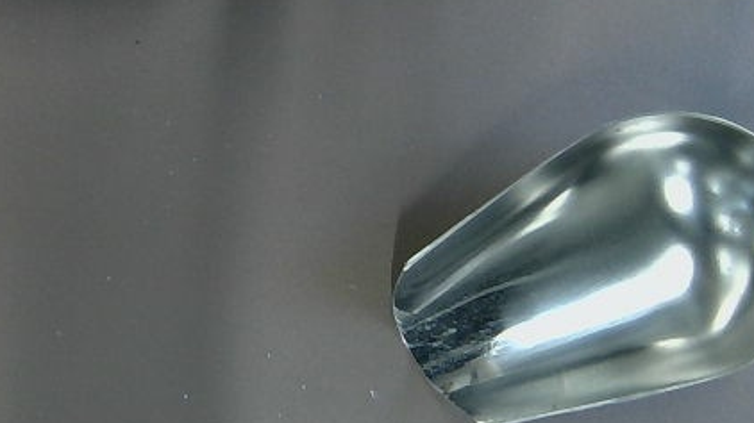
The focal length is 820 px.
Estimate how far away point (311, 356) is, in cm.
36.0
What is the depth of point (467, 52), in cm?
36.3
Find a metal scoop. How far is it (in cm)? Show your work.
Pixel: (613, 273)
Edge pixels: (592, 135), (655, 393)
Size in the image = √((655 − 592)² + (393 − 135)²) = 266 px
True size ≈ 10.4 cm
Distance = focal length × true size ÷ size in the image = 820 × 10.4 ÷ 266 = 32.1 cm
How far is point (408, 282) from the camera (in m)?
0.340
